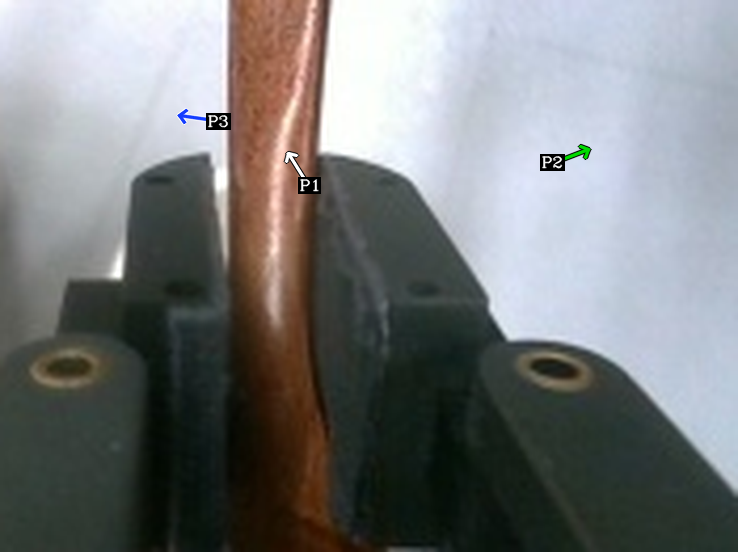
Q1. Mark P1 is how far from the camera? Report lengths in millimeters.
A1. 104 mm

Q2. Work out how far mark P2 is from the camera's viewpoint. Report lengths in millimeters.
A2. 282 mm

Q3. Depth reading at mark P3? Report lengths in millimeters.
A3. 272 mm

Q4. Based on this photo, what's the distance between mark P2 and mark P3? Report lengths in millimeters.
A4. 120 mm

